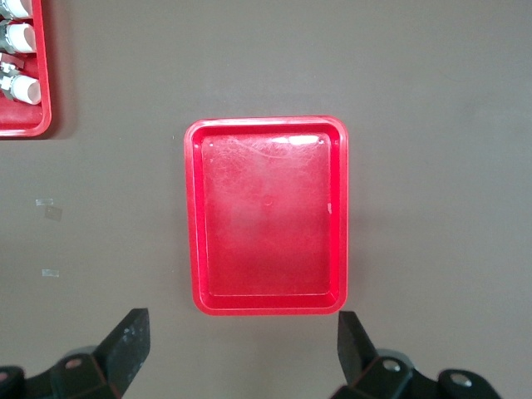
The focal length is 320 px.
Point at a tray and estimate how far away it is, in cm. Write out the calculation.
Location: (267, 178)
Endpoints: (265, 118), (270, 313)
Apparent size = sqrt((270 - 265)^2 + (313 - 118)^2) = 195 px
Real size ≈ 33.0 cm
Distance from the camera = focal length * real size / apparent size = 320 * 33.0 / 195 = 54.2 cm
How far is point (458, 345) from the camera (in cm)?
58.0
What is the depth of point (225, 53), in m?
0.531
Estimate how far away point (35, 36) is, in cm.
51.3
